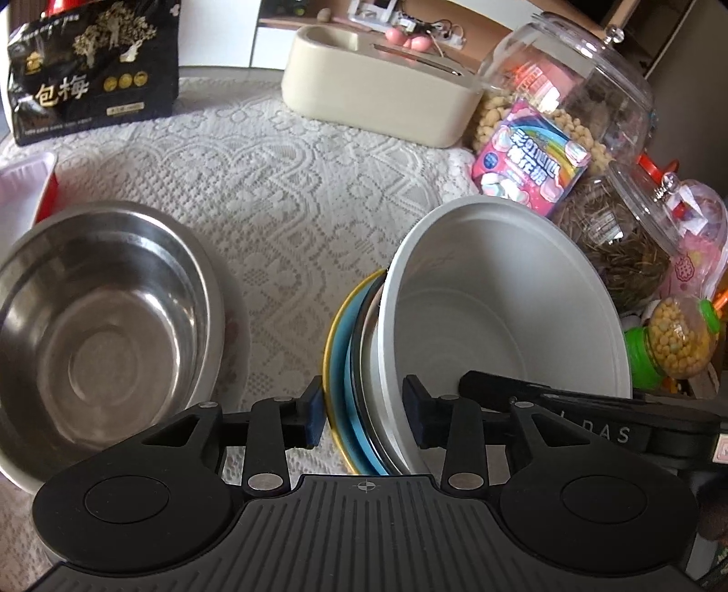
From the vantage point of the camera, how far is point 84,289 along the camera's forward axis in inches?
6.75

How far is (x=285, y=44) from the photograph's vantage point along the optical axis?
3.837 feet

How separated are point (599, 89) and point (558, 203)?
0.623 ft

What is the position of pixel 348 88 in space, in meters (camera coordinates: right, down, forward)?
(-0.020, -0.242, 0.335)

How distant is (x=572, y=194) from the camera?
308 mm

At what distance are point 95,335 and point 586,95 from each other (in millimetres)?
565

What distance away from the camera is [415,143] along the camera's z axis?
409mm

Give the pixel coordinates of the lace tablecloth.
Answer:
[296,181]

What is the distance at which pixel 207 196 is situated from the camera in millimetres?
264

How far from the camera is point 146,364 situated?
6.95 inches

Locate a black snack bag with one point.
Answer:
(91, 77)

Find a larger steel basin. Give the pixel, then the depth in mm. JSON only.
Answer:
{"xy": [105, 328], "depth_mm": 176}

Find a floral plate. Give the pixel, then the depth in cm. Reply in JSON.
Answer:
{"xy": [237, 345], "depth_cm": 16.7}

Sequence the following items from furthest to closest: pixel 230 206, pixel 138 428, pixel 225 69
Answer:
pixel 225 69 → pixel 230 206 → pixel 138 428

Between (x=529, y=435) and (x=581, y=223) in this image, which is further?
(x=581, y=223)

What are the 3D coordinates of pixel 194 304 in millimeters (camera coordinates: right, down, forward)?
(-93, 2, 169)

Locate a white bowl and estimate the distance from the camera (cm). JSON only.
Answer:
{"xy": [500, 318], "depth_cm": 17.9}

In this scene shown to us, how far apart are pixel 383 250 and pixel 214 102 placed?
0.977 ft

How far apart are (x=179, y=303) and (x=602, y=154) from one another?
0.48 meters

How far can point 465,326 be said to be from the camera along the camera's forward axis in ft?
0.56

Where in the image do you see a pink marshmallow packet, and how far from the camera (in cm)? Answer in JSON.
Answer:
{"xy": [532, 159], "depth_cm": 33.4}

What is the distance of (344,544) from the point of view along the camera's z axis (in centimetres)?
4.5

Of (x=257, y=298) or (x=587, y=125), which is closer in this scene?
(x=257, y=298)
